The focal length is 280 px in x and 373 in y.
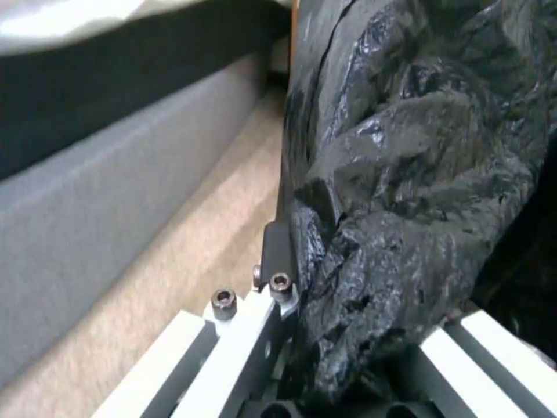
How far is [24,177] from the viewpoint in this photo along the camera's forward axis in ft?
1.201

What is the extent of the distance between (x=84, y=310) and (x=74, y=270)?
5.9 cm

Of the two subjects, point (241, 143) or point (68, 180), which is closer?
point (68, 180)

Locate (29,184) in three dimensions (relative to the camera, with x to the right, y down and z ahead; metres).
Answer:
(-0.324, -0.026, 0.363)

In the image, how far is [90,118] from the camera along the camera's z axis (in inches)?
16.81

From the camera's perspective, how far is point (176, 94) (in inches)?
22.26

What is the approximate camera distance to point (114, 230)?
1.551ft

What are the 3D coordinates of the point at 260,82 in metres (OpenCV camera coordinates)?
(-0.062, -0.315, 0.918)

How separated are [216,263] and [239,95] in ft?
1.339

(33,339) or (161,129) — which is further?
(161,129)

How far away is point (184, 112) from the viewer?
0.579m

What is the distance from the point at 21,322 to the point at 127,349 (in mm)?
133

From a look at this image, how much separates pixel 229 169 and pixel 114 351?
1.384 ft

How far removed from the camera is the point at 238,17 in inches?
26.25

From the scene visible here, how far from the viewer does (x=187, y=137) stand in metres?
0.604

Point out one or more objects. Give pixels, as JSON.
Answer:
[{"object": "crinkled black bag", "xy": [407, 192]}]

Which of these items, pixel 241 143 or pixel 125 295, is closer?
pixel 125 295

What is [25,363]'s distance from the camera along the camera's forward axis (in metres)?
0.388
